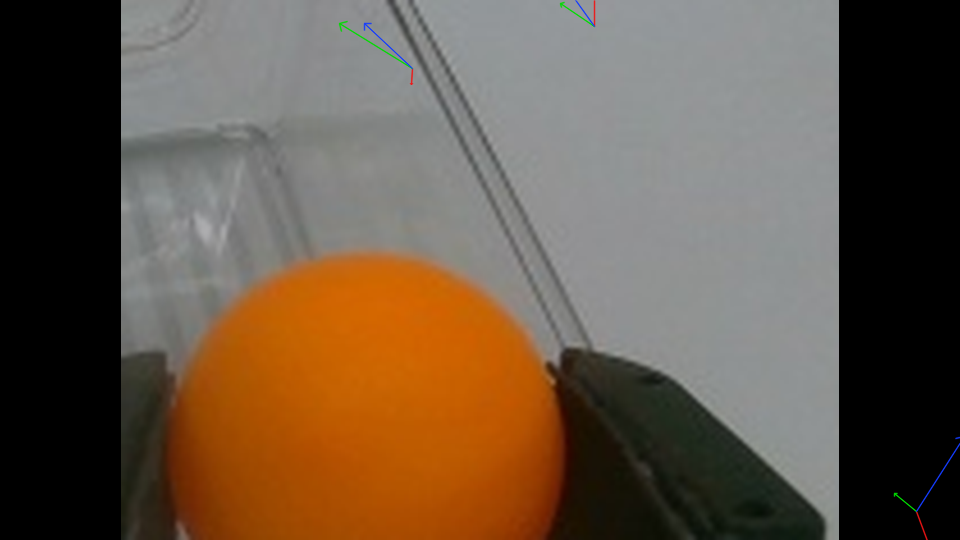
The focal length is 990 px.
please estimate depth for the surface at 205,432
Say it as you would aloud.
three inches
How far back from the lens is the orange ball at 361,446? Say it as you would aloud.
three inches
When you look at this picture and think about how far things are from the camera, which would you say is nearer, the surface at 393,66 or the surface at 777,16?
the surface at 393,66
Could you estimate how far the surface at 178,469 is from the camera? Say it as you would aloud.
three inches
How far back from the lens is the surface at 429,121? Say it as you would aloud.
ten inches
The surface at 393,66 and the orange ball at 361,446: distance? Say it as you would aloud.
eight inches
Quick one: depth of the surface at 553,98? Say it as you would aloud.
eleven inches
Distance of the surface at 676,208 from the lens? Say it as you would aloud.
ten inches
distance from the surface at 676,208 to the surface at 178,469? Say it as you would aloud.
eight inches
